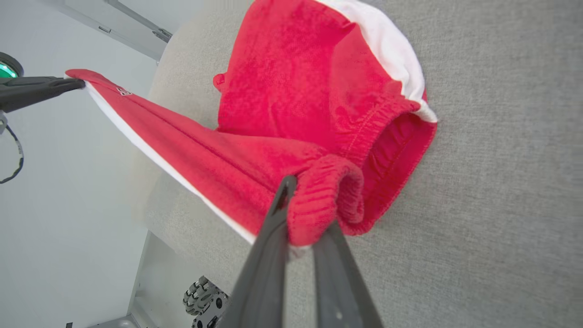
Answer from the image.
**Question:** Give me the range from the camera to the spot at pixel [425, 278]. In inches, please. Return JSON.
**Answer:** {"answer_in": 5.9}

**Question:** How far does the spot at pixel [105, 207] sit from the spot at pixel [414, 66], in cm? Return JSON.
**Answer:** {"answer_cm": 110.9}

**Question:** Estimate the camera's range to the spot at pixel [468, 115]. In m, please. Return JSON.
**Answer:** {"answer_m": 0.147}

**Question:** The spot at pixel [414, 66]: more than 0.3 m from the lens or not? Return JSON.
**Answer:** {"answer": false}

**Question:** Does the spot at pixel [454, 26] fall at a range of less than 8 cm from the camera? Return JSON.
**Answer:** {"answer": false}

